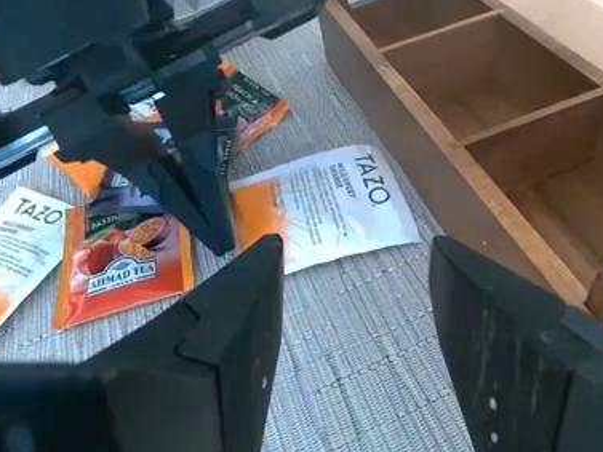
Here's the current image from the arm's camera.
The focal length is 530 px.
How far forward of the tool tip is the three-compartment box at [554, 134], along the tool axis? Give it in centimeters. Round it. Estimated 10 cm.
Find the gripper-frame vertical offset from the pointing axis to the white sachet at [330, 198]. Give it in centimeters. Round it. Move 4 cm down.
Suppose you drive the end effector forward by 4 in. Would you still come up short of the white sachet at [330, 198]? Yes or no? yes
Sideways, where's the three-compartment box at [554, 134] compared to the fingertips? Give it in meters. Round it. About 0.08 m right.
